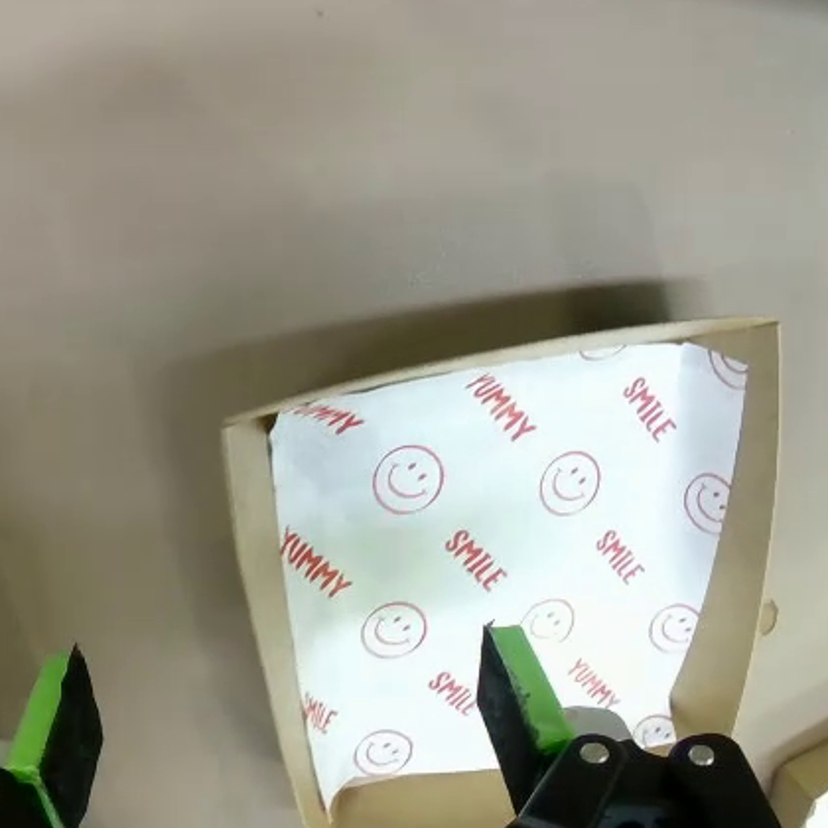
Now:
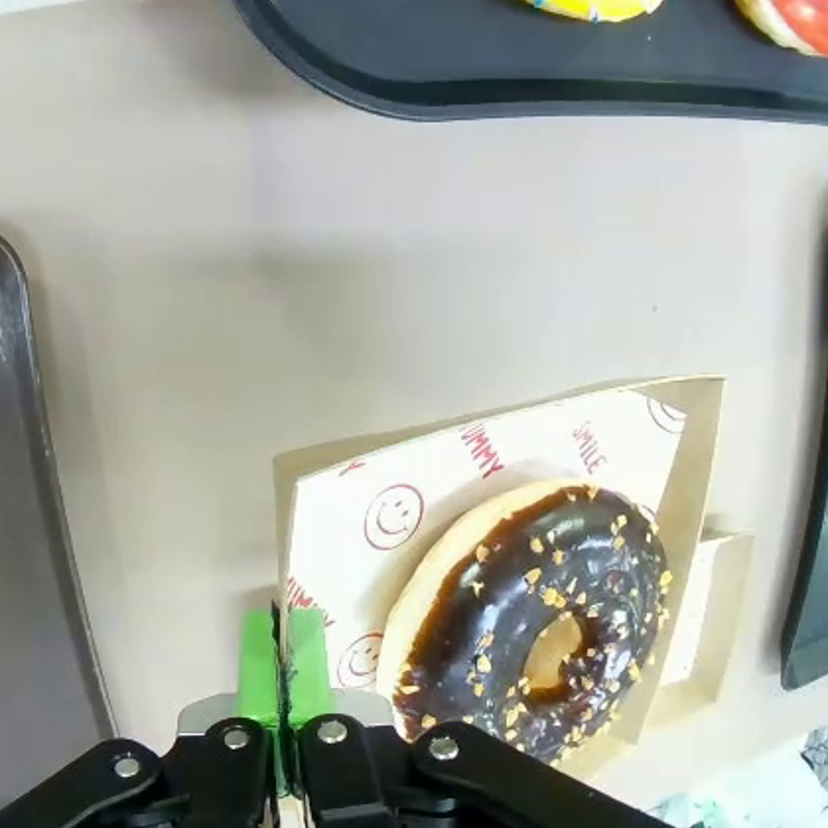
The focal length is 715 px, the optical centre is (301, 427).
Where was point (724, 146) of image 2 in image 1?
out of view
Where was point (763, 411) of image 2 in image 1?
out of view
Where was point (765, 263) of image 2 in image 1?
out of view
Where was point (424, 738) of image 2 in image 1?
on the gripper
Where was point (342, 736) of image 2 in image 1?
on the gripper
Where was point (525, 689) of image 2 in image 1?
out of view
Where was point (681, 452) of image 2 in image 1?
moved
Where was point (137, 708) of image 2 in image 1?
out of view
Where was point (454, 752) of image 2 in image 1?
on the gripper
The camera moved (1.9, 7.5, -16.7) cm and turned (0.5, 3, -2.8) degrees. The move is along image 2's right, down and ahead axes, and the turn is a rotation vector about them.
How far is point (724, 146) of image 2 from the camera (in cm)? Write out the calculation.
In image 1: out of view, so can't triangulate
Depth by eye ~ 35.4 cm
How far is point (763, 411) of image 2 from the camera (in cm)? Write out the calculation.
In image 1: out of view, so can't triangulate
Depth by eye ~ 40.8 cm
